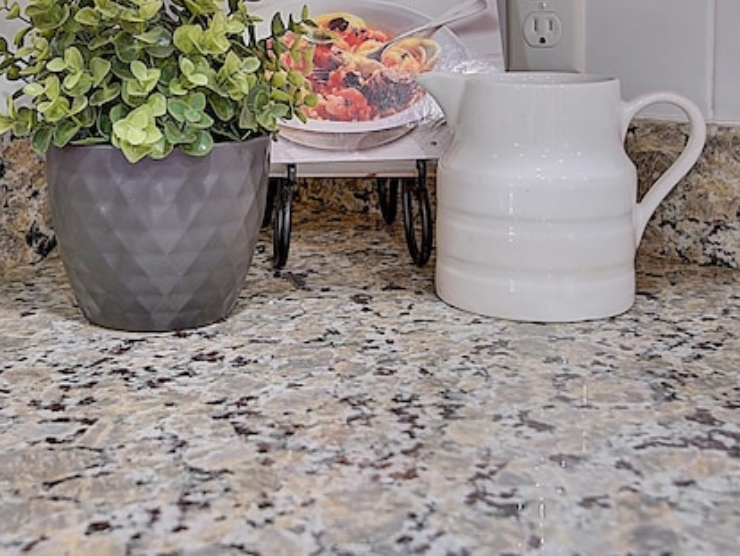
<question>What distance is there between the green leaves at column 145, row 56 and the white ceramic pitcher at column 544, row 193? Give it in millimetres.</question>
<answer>263 mm</answer>
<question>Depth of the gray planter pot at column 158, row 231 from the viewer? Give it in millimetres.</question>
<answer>1098 mm</answer>
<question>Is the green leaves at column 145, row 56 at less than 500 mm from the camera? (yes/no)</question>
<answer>no</answer>
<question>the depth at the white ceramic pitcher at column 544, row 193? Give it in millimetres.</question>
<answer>1134 mm</answer>
